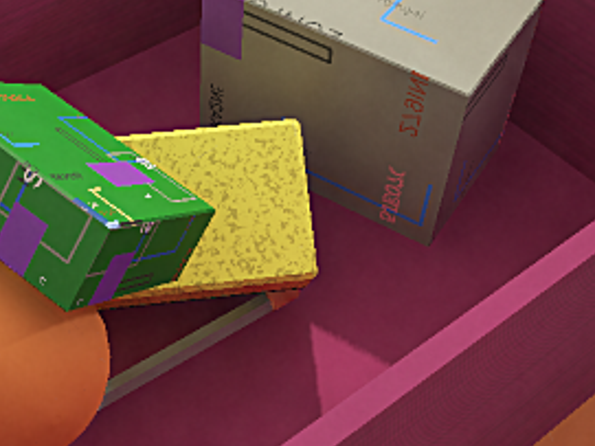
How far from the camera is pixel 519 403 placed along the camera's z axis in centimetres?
32.6

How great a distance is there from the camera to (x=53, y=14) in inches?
17.69

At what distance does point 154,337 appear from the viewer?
393mm

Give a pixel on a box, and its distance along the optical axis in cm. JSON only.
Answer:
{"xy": [42, 187], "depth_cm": 29.1}

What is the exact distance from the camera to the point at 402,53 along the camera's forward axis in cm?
38.7
